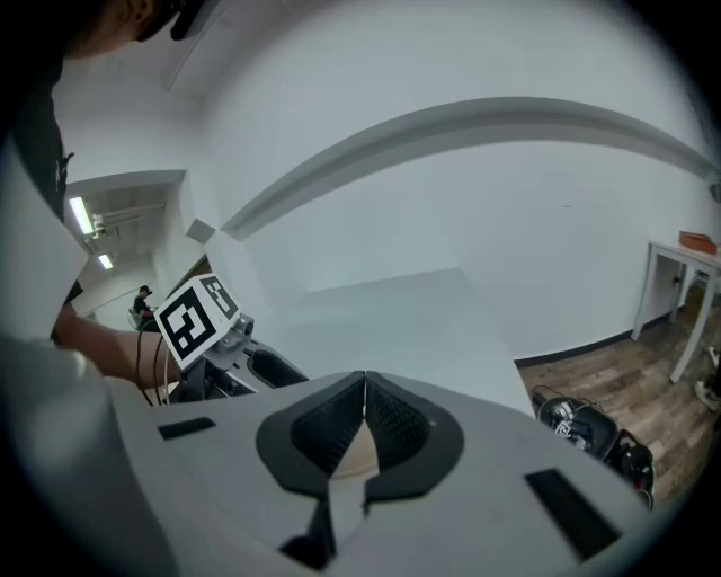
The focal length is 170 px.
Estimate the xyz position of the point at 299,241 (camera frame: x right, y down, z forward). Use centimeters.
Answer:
(-45.9, -35.0, 114.8)

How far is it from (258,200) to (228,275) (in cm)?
76.9

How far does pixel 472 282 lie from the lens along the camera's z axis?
83.0cm

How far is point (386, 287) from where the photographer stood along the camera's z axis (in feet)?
2.784

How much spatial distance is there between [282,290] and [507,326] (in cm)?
167.4

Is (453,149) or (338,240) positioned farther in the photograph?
(338,240)

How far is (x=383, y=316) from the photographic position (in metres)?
0.572

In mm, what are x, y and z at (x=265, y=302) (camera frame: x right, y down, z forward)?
(-967, 118, 1540)

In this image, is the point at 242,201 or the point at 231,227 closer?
the point at 242,201

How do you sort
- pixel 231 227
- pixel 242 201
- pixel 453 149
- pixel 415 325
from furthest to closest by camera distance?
pixel 231 227
pixel 242 201
pixel 453 149
pixel 415 325

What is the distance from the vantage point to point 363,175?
2.755ft

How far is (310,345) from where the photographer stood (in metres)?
0.517

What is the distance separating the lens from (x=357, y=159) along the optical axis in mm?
814

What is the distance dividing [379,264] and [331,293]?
0.342 m

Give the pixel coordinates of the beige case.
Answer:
(358, 458)

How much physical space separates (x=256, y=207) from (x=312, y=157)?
0.690 meters

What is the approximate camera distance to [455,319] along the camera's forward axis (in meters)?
0.424

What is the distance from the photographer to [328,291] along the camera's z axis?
1141 mm
